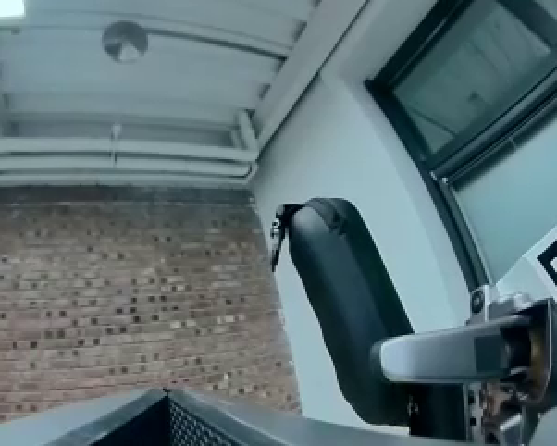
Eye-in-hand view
The distance from the camera to the surface at (100, 243) is 4.9 feet.
Depth comparison of the surface at (254, 41) and the surface at (232, 128): the farther is the surface at (232, 128).
Out of the surface at (69, 124) and the surface at (385, 298), the one further from the camera is the surface at (69, 124).
The distance between the lens and the surface at (50, 317) is 3.7 feet.
Looking through the camera, the surface at (187, 258) is about 5.9 feet away.
